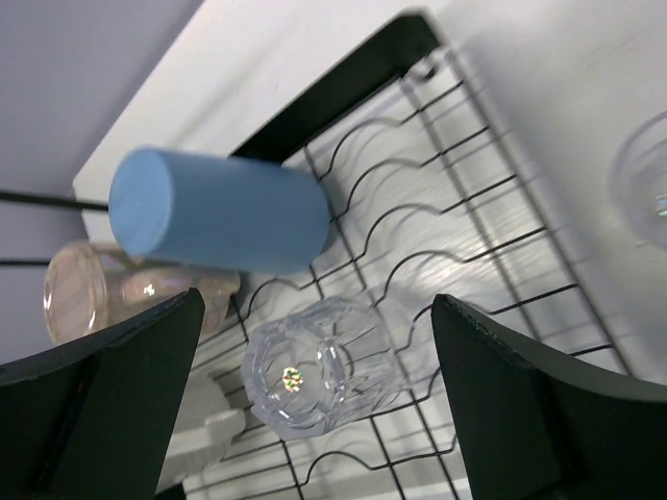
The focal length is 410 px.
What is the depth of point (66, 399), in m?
0.075
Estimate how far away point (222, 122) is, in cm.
41.1
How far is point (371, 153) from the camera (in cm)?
31.7
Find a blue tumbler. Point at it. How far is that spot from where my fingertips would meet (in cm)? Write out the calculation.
Where the fingertips would meet: pixel (315, 301), depth ≈ 14.9 cm
Blue tumbler: pixel (219, 214), depth ≈ 23.1 cm
Forward = object depth - fingertip depth = 23.1 - 14.9 = 8.2 cm
Right of the fingertips ≈ -5.8 cm
Down from the fingertips ≈ -4.0 cm
Straight-line distance = √(forward² + right² + down²) = √(8.2² + (-5.8)² + (-4.0)²) = 10.8 cm
